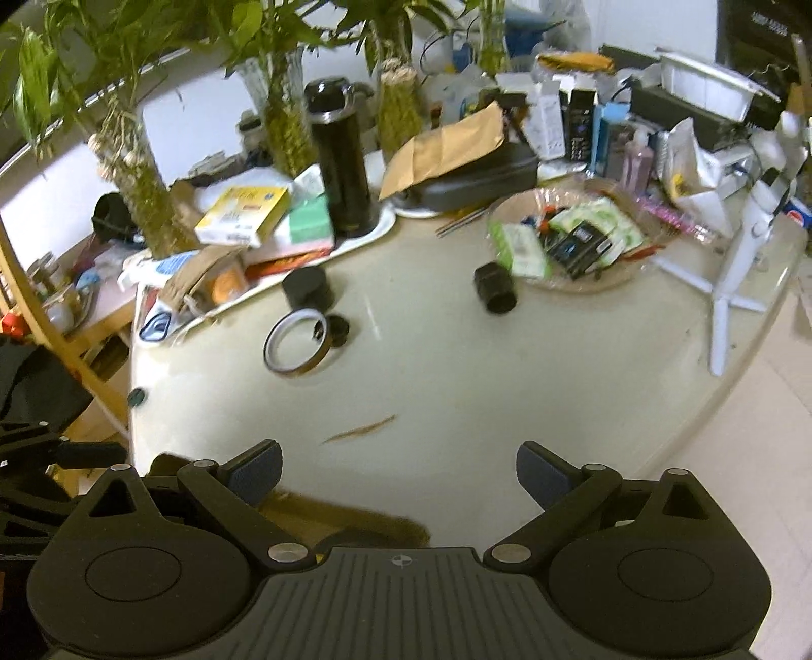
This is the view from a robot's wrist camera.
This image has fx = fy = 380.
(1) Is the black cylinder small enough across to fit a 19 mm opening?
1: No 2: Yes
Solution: 1
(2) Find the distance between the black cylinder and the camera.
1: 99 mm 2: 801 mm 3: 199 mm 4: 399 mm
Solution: 4
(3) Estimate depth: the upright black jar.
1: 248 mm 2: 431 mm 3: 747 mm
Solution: 2
